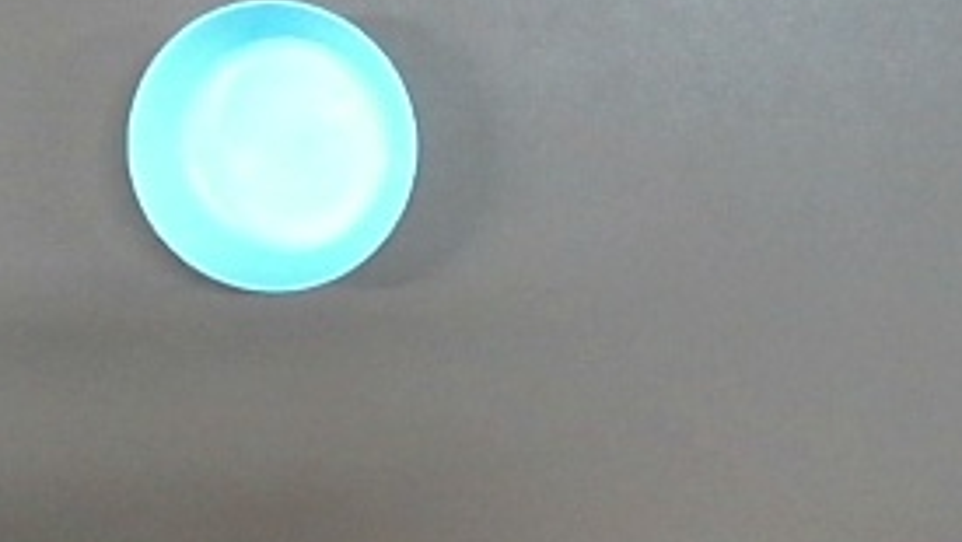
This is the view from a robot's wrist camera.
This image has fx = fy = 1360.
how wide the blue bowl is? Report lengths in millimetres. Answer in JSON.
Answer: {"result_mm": 121}
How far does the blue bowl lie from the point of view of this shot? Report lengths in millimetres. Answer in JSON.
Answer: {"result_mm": 595}
